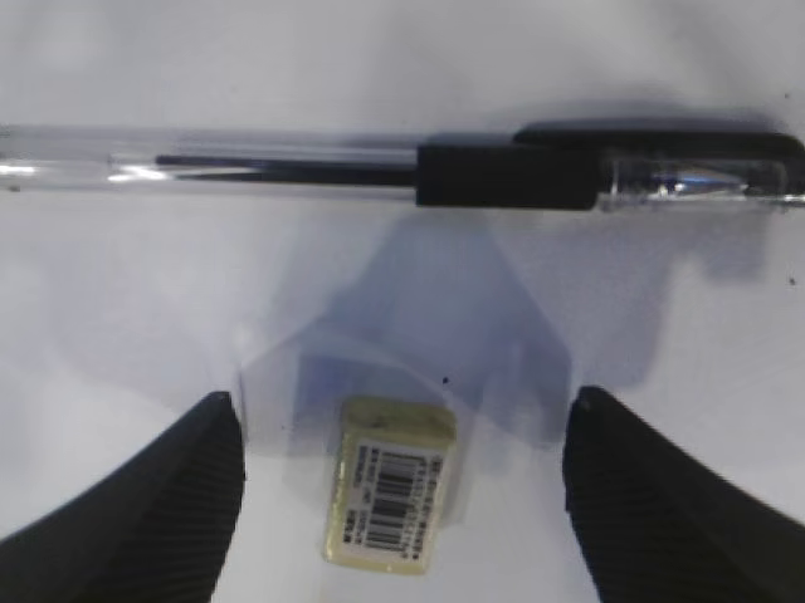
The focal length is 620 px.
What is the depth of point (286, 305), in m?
0.118
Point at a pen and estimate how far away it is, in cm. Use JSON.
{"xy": [566, 170], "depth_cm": 10.1}
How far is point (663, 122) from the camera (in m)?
0.105
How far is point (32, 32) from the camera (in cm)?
10.2
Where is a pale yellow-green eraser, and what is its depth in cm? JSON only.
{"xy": [393, 470], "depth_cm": 11.6}
